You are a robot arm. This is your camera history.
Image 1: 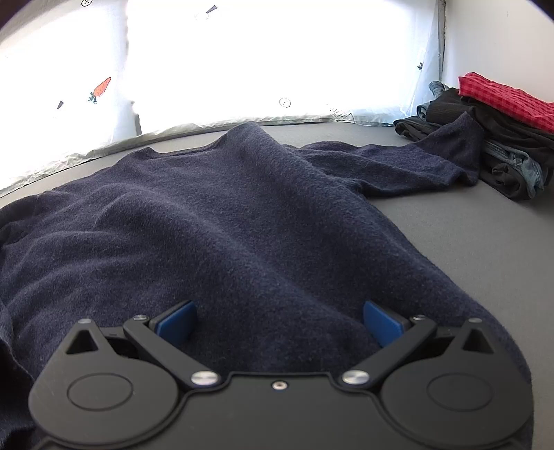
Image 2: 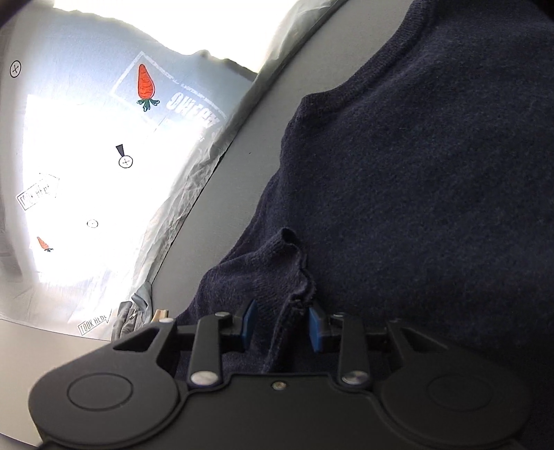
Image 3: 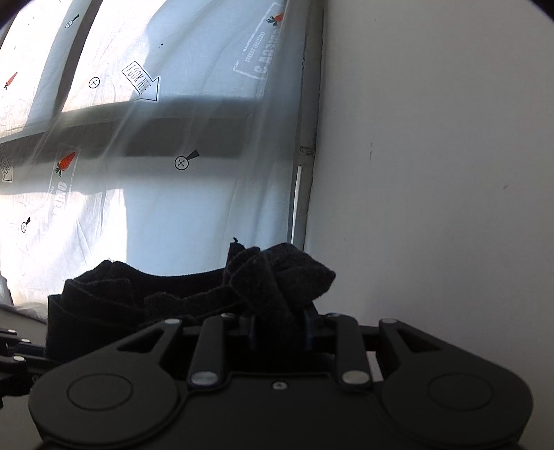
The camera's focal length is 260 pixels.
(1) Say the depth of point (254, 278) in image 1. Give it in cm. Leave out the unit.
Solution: 14.9
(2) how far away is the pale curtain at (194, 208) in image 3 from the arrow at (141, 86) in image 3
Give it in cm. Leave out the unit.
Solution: 28.8
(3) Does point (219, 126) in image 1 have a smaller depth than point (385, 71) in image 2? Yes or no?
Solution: No
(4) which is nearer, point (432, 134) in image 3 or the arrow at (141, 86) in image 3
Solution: point (432, 134) in image 3
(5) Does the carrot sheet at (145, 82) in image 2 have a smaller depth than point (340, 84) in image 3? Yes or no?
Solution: Yes
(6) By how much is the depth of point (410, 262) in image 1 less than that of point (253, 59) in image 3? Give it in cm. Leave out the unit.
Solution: 29.3
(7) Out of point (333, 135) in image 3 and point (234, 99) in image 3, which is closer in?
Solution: point (333, 135) in image 3
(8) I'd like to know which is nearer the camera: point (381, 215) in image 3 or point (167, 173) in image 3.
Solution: point (381, 215) in image 3
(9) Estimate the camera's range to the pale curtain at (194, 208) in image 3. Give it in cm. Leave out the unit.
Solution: 46.5
